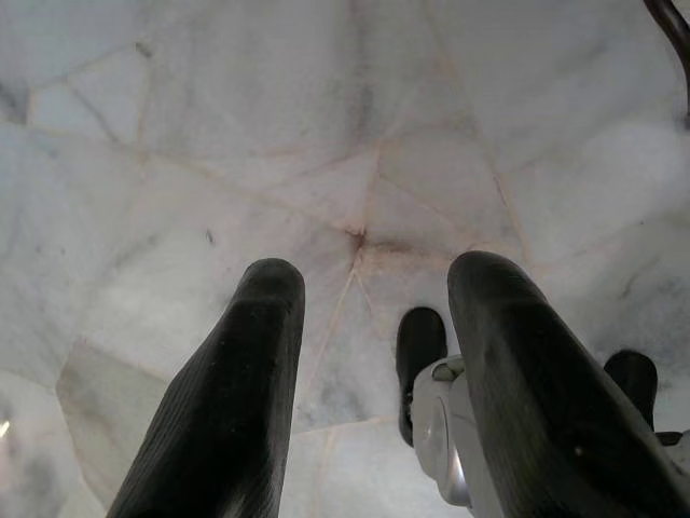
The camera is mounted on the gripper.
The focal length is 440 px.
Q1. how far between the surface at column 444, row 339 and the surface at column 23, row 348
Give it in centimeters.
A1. 66.5 cm

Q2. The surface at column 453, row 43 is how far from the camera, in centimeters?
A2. 65.1 cm

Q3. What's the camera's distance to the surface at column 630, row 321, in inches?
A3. 24.3 in

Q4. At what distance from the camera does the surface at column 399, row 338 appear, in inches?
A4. 24.9 in

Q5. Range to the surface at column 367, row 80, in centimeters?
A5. 65.8 cm

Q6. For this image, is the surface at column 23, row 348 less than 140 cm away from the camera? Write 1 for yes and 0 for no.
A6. 1

